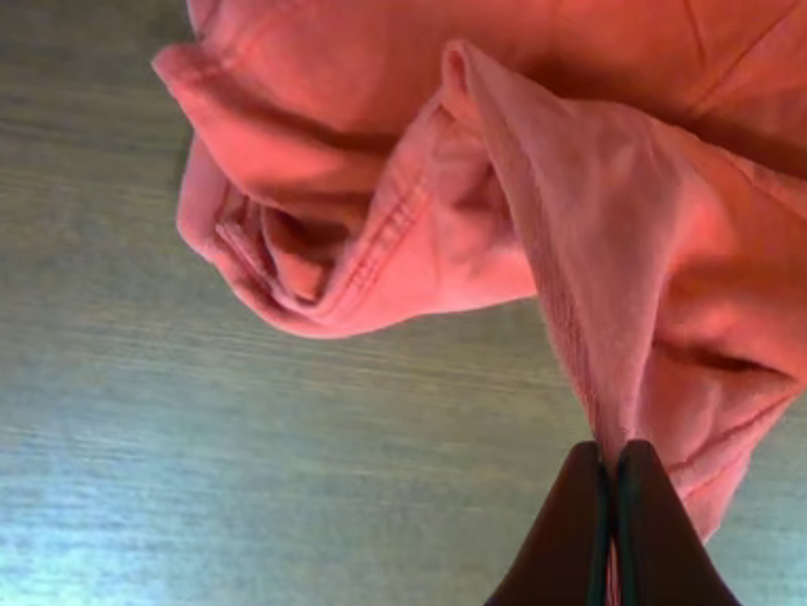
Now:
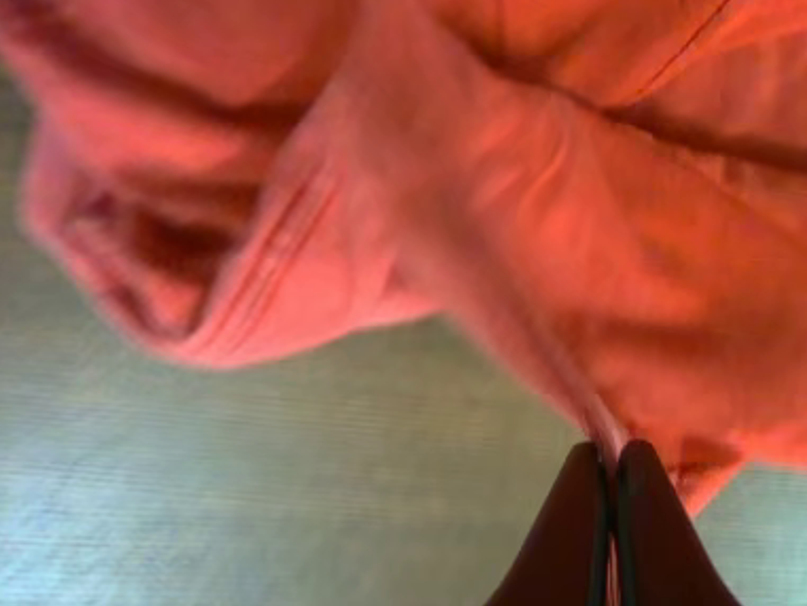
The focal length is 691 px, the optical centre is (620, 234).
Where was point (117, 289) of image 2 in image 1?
[250, 276]
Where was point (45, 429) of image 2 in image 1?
[173, 399]
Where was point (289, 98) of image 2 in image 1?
[387, 130]
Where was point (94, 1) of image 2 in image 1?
[243, 54]
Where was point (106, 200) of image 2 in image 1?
[244, 208]
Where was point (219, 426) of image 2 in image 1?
[313, 400]
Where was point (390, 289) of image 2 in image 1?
[471, 279]
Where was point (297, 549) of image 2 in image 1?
[373, 508]
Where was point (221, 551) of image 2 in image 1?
[310, 508]
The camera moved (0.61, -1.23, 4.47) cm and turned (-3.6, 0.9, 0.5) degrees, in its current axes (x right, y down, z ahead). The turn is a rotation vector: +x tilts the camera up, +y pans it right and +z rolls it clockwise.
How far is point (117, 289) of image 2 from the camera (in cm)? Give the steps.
Same point in image 1: (250, 276)
Lens distortion: small
With the camera's turn undone = (250, 276) rotated by (3.6, -0.9, -0.5) degrees = (237, 236)
Shift in x = 237 − 117 = 120 px
Pixels from centre = 237 − 620 = -383 px
Depth = (focal length × move right − pixels from centre × move ahead) / shift = (691 × 0.61 − (-383) × 4.47) / 120 = (421.51 − (-1712.01)) / 120 = 2133.52 / 120 = 17.8 cm
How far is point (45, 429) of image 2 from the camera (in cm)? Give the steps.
Same point in image 1: (173, 399)
Lens distortion: too large to triangulate
Depth by eye ≈ 20.4 cm
